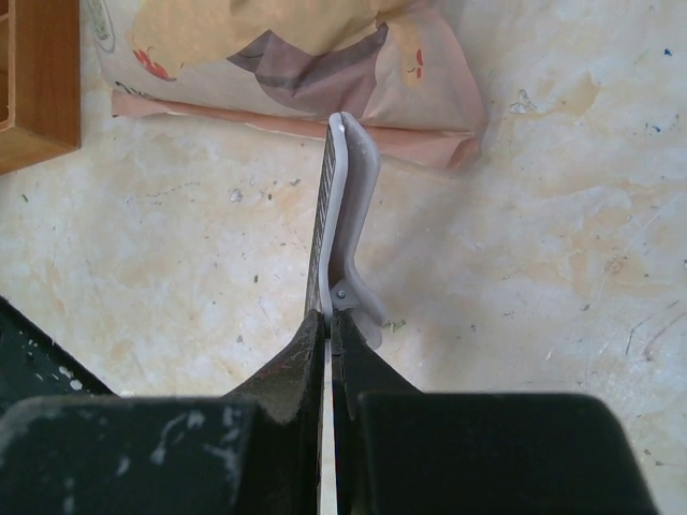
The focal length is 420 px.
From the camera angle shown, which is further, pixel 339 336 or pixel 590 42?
pixel 590 42

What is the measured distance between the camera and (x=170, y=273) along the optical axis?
0.28 meters

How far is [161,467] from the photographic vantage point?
30 mm

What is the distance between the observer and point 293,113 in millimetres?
193

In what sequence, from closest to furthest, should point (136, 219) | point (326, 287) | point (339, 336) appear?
point (339, 336)
point (326, 287)
point (136, 219)

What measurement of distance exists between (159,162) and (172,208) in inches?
1.47

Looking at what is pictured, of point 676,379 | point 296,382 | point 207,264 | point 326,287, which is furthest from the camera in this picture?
point 207,264

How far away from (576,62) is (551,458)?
0.22 m

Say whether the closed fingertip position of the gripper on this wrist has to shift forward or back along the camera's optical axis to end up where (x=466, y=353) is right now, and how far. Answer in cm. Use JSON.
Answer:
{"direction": "forward", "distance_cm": 5.7}

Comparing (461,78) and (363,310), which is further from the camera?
(461,78)

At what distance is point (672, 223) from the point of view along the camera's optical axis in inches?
7.01

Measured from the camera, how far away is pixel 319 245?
145 mm

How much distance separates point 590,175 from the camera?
191mm

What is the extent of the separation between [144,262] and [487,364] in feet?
0.77

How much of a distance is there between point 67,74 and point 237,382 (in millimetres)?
279

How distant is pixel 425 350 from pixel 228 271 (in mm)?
131

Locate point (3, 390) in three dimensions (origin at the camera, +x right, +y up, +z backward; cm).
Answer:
(-27.7, -10.5, -33.9)

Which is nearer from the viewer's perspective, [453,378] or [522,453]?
[522,453]

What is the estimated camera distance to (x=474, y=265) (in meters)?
0.21

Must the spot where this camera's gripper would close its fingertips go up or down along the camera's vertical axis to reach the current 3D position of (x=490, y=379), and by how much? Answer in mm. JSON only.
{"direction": "down", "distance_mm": 37}

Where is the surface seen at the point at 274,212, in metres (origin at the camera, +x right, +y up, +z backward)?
(-0.042, 0.029, -0.256)

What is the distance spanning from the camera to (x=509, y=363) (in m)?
0.20

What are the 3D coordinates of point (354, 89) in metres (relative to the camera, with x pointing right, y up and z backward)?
(0.005, 0.074, -0.182)

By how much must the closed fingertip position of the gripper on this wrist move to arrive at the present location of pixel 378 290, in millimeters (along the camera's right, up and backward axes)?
(22, 4, -77)

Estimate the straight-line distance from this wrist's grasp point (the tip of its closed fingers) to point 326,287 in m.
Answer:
0.01

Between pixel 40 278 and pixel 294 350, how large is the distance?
0.33 metres

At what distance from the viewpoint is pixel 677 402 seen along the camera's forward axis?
17.2cm
